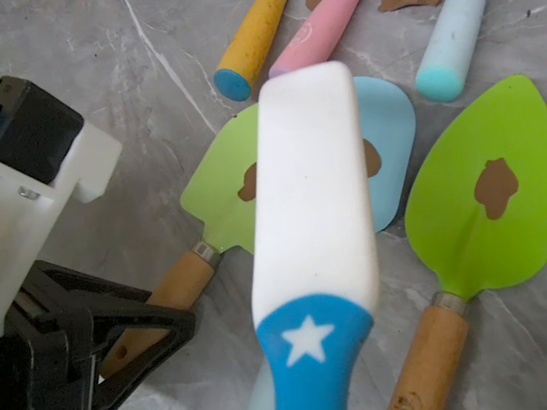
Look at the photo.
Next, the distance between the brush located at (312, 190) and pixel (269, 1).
Roughly 0.226 meters.
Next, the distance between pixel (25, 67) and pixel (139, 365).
Roughly 0.340 meters.
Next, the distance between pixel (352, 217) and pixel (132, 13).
Roughly 0.362 meters.
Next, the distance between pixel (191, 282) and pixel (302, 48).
Roughly 0.145 meters.
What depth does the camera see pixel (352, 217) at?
Roughly 0.119 meters.
